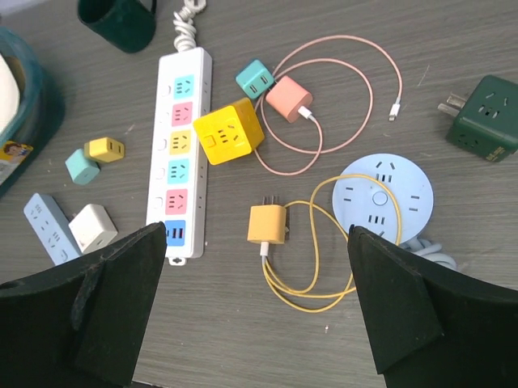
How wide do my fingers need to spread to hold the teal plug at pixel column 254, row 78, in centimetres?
Just about 4.0 cm.

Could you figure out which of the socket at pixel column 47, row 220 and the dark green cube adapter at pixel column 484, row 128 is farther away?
It would be the socket.

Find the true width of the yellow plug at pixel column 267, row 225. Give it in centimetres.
About 4.3 cm across.

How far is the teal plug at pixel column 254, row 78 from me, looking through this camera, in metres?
It's about 0.401 m away.

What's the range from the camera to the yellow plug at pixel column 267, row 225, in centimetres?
About 36.9 cm from the camera.

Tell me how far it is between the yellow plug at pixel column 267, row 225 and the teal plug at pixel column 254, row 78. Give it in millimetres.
Around 187 mm.

